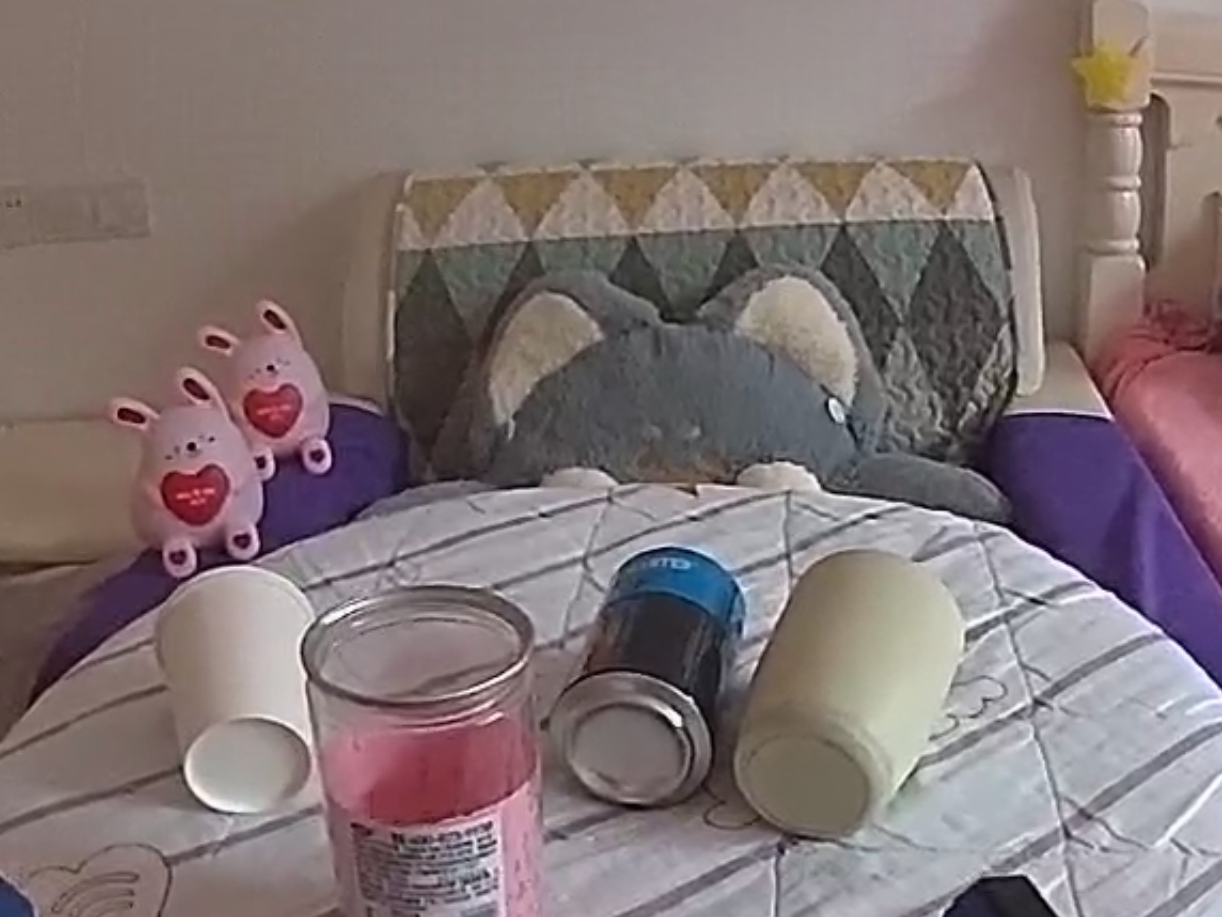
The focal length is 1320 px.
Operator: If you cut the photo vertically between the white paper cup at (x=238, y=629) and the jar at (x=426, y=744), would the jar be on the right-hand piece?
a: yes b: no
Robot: a
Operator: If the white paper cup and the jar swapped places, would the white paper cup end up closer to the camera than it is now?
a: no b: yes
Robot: b
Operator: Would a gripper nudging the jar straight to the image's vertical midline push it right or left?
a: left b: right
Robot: b
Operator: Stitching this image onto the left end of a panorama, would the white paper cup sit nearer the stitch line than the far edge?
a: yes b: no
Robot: b
